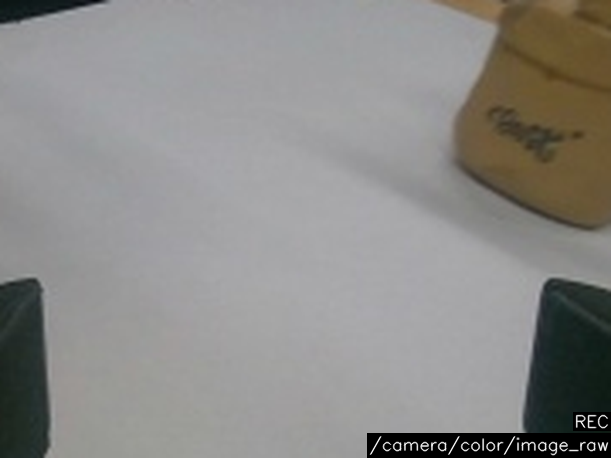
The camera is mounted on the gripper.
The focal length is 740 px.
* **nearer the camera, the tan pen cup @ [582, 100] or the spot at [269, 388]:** spot at [269, 388]
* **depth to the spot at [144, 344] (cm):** 22.5
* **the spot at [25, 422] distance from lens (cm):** 8.4
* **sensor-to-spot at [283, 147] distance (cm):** 34.0
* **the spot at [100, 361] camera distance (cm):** 21.6
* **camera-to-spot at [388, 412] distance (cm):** 21.5
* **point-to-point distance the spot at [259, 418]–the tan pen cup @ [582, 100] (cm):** 16.7
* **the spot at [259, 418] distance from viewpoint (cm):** 20.6
